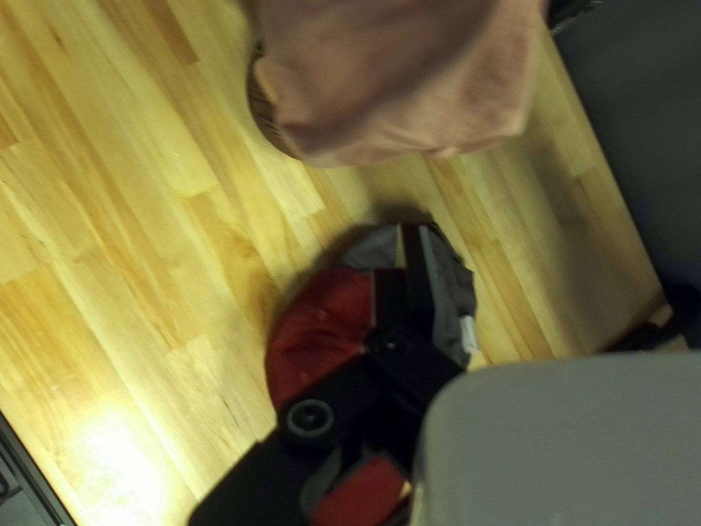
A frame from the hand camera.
Measured from the camera, the closer of the spot at x=76, y=223 and the spot at x=623, y=243 is the spot at x=76, y=223.
Between the spot at x=14, y=360 and the spot at x=310, y=181, the more distant from the lens is the spot at x=310, y=181.
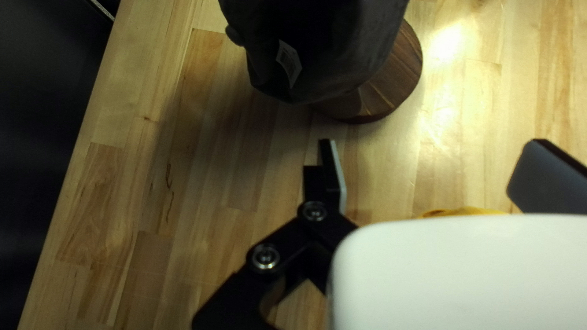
Measured from the camera, the closer of the spot at x=518, y=13 and the spot at x=332, y=296 is the spot at x=332, y=296.
Between the spot at x=335, y=284 and the spot at x=461, y=35, the more distant from the lens is the spot at x=461, y=35.
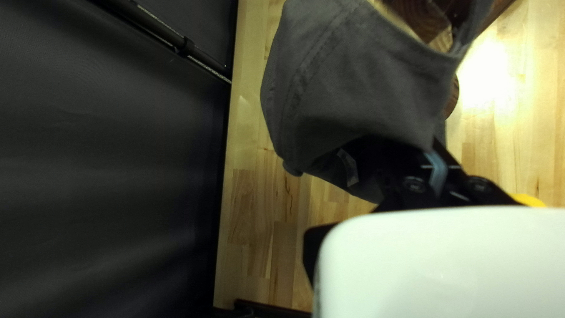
Measured from the camera, the closer of the spot at x=165, y=82 and the spot at x=38, y=127 is the spot at x=38, y=127.
Between the spot at x=199, y=71 and the spot at x=198, y=283, the more distant from the lens is the spot at x=198, y=283.
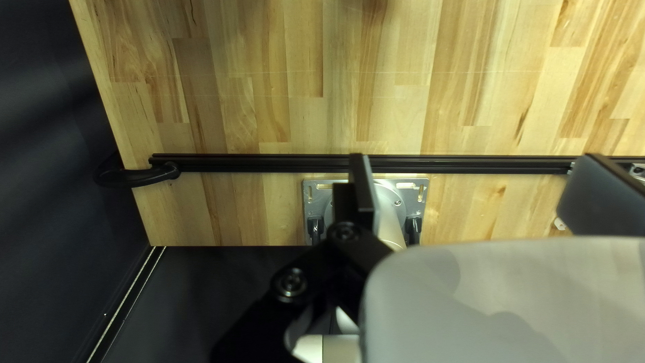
Measured from the camera, the closer of the spot at x=567, y=189 and the spot at x=32, y=331 is the spot at x=567, y=189.
Between the spot at x=335, y=324 and the spot at x=483, y=169, the more distant from the lens is the spot at x=483, y=169.
